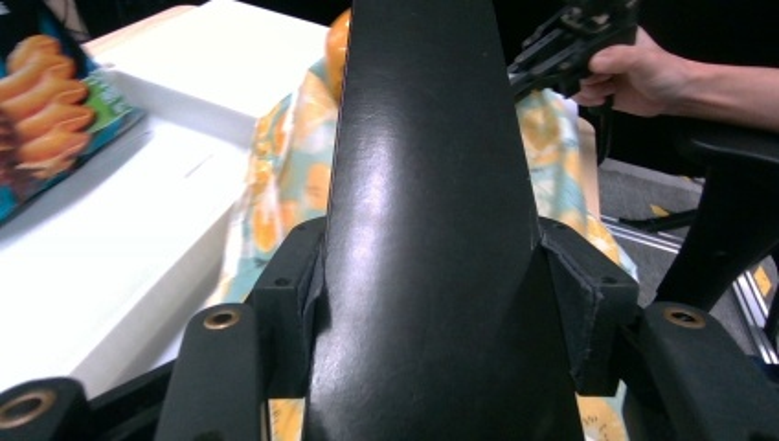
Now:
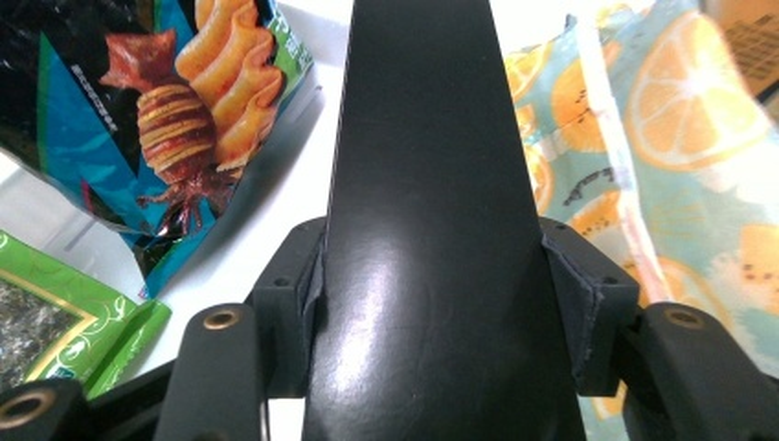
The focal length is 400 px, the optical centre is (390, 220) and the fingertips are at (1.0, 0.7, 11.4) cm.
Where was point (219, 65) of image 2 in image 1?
[27, 97]
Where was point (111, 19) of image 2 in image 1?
out of view
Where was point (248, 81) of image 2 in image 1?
[56, 112]
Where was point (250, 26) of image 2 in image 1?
[65, 77]
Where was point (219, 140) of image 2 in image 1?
[21, 146]
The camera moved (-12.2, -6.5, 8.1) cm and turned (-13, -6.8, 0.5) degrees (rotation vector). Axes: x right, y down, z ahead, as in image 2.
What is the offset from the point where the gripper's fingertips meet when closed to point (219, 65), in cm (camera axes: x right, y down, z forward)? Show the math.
Match in image 1: (27, 97)
Lens distortion: small
Without the rotation = (27, 97) rotated by (13, 6.8, -0.5) degrees = (75, 10)
Disparity in x = 75 − 219 = -144 px
Pixels from centre = 75 − 390 = -315 px
Depth = (focal length × move right − pixels from centre × move ahead) ÷ disparity = (400 × (-12.2) − (-315) × 8.1) ÷ (-144) = (-4880 − (-2551.5)) ÷ (-144) = -2328.5 ÷ (-144) = 16.2 cm
Right of the camera = (x − centre x) × depth ÷ focal length = (219 − 390) × 16.2 ÷ 400 = -6.9 cm
Down from the camera = (y − centre y) × depth ÷ focal length = (65 − 220) × 16.2 ÷ 400 = -6.3 cm
Offset = (right, down, depth) − fingertips = (-6.9, -6.3, 16.2) − (1.0, 0.7, 11.4) = (-7.9, -7.0, 4.8) cm
If I closed now, would that point be between the fingertips? no
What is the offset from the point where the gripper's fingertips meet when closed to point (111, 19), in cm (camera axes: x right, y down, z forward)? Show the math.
Match in image 1: out of view, so can't triangulate
Depth by eye ≈ 12.4 cm
Right of the camera ≈ -8.8 cm
Down from the camera ≈ -6.3 cm
Offset = (right, down, depth) − fingertips = (-8.8, -6.3, 12.4) − (1.0, 0.7, 11.4) = (-9.8, -7.0, 1.0) cm
If I closed now, would that point be between the fingertips? no
